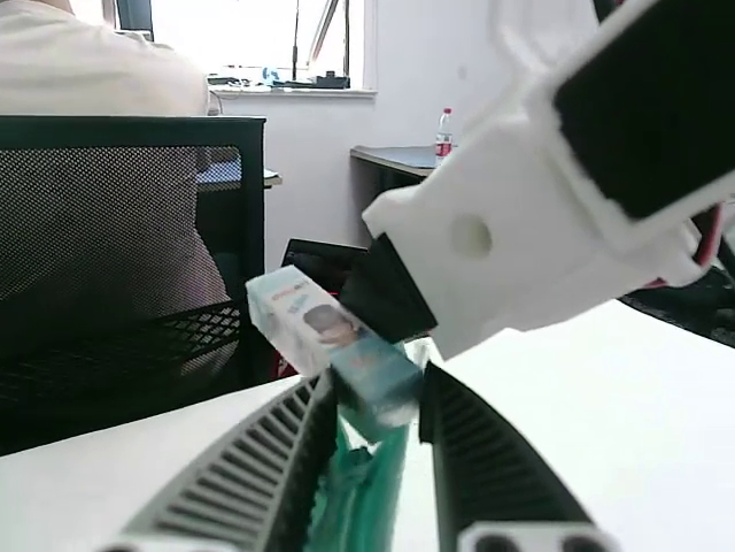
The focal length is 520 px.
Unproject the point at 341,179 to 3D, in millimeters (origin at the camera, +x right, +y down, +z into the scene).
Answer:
(-75, -449, 2565)

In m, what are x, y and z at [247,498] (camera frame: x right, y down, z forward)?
(-0.019, 0.039, 0.091)

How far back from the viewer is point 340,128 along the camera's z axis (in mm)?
2480

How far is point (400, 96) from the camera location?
2578 millimetres

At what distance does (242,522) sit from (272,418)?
0.026m

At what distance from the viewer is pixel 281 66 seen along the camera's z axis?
7.739ft

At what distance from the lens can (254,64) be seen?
7.562 ft

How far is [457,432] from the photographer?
4.22 inches

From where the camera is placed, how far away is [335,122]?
2.461 m

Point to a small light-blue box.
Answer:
[327,338]

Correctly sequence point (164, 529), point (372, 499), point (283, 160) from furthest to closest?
point (283, 160), point (372, 499), point (164, 529)

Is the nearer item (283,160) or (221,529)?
(221,529)

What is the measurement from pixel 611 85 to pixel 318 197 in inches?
97.12

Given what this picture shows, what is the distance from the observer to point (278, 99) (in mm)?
2302

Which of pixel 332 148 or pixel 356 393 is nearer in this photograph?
pixel 356 393

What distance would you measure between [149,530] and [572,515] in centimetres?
6.9

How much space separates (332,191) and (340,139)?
0.249 metres

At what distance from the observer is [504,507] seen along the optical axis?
0.088 m
